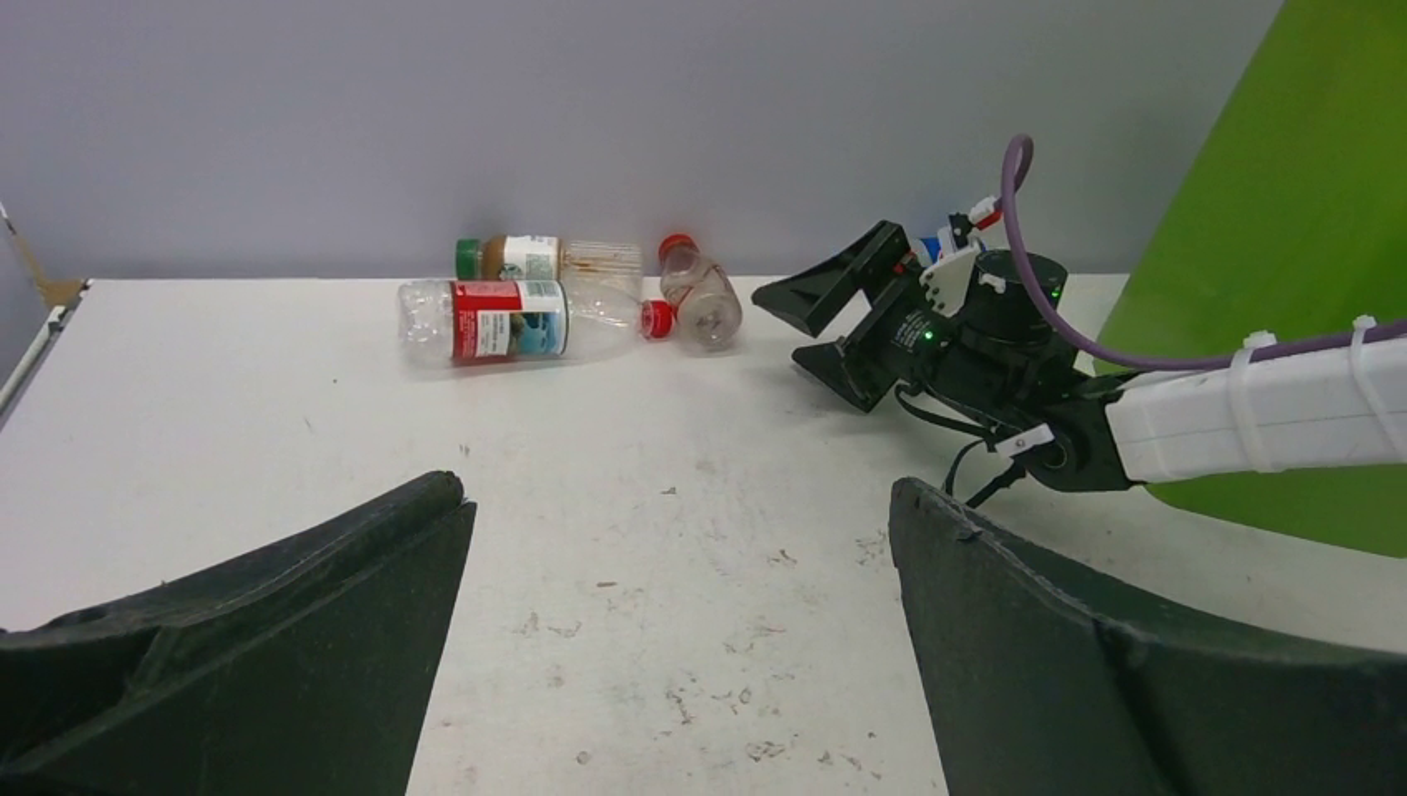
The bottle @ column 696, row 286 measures 6 cm across.
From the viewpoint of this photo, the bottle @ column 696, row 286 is 64 cm away.
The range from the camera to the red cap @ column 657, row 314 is 64 cm.
